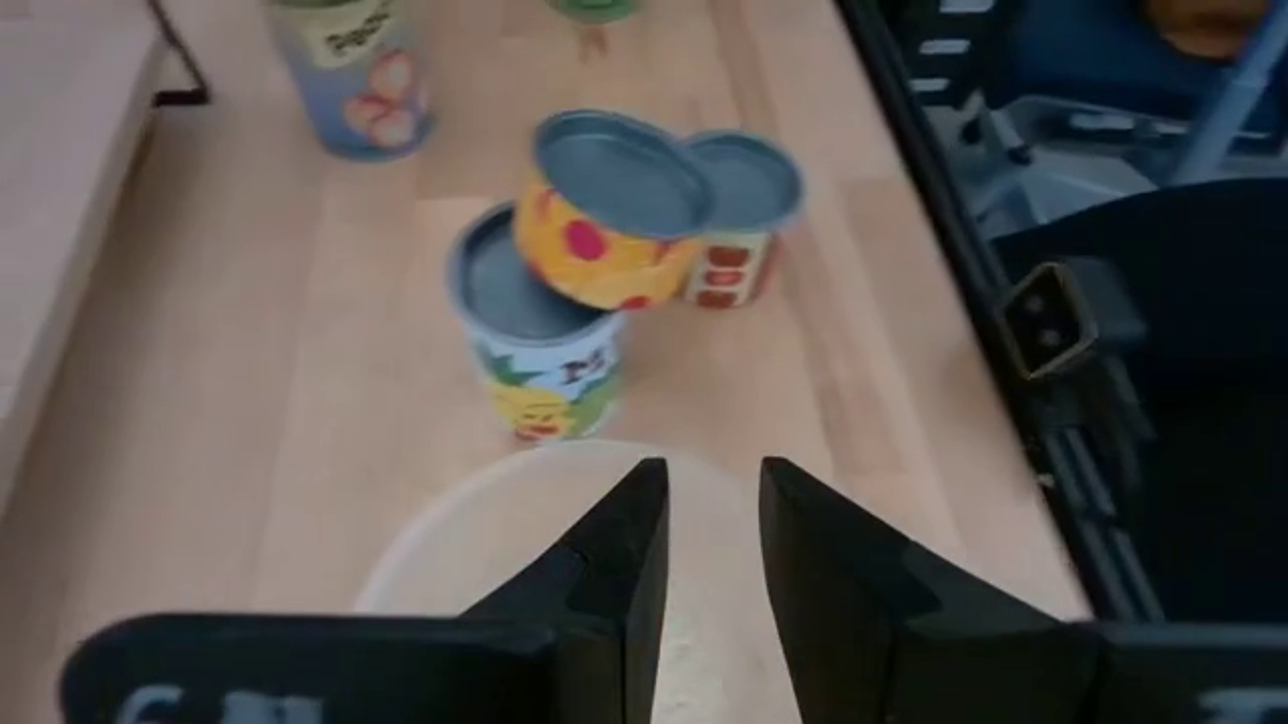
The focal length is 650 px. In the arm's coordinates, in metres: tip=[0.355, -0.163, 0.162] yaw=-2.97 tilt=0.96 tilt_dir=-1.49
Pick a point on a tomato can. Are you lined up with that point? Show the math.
Tomato can: at (618, 198)
Going straight down, the gripper lands at: (627, 666)
Gap right in the picture ~ -0.015 m
Gap up in the picture ~ 0.118 m
Picture right, in the arm's axes = (cos(yaw), sin(yaw)) = (cos(-2.97), sin(-2.97)) = (-0.985, -0.171)
Picture up, in the arm's axes = (-sin(yaw), cos(yaw)) = (0.171, -0.985)
Move = gap right * picture right + gap up * picture up = -0.015 * (-0.985, -0.171) + 0.118 * (0.171, -0.985) = (0.035, -0.114) m
Target = tip + move = (0.355, -0.163) + (0.035, -0.114) = (0.390, -0.277) m
Distance to move = sqrt(0.035**2 + (-0.114)**2) = 0.119 m
Lined up (within 0.02 m)? 0.119 >= 0.02, so no
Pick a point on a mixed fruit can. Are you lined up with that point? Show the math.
Mixed fruit can: at (347, 39)
Going straight down, the gripper lands at: (627, 666)
Gap right in the picture ~ -0.140 m
Gap up in the picture ~ 0.244 m
Picture right, in the arm's axes = (cos(yaw), sin(yaw)) = (cos(-2.97), sin(-2.97)) = (-0.985, -0.171)
Picture up, in the arm's axes = (-sin(yaw), cos(yaw)) = (0.171, -0.985)
Move = gap right * picture right + gap up * picture up = -0.140 * (-0.985, -0.171) + 0.244 * (0.171, -0.985) = (0.180, -0.216) m
Target = tip + move = (0.355, -0.163) + (0.180, -0.216) = (0.535, -0.379) m
Distance to move = sqrt(0.180**2 + (-0.216)**2) = 0.281 m
Lined up (within 0.02 m)? 0.281 >= 0.02, so no
